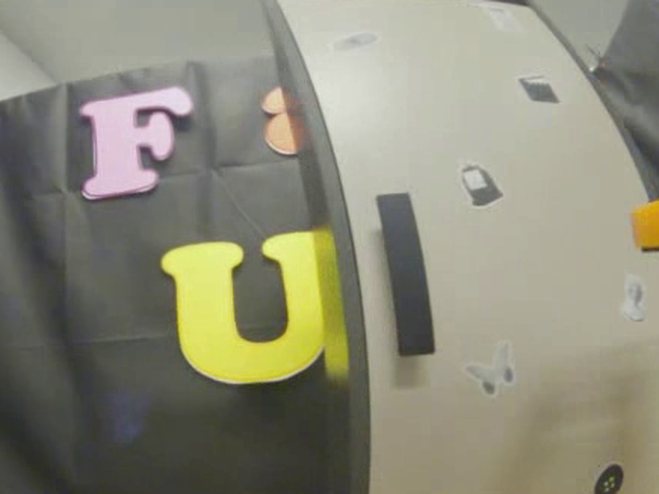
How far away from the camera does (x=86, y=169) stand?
1.059 metres

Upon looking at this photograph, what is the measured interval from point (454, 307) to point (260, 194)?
2.344 ft

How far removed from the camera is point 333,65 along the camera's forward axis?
0.521m

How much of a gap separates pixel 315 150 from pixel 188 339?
0.598 meters

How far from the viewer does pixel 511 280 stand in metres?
0.447

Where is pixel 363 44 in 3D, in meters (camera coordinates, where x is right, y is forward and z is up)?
(0.067, 0.536, 0.269)

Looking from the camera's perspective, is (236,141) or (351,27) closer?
(351,27)

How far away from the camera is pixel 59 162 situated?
105.2 centimetres

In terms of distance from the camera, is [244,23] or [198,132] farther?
[244,23]

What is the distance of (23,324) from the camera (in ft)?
2.819

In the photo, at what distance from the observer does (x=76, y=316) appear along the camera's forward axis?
906 mm

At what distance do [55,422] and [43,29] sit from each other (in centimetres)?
251.7

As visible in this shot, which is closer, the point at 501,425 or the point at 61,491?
the point at 501,425

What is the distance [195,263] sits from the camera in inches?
38.72

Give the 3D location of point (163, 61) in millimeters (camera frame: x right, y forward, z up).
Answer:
(-889, 2743, 1363)

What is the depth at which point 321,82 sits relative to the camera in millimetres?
511

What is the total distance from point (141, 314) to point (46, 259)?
283 mm
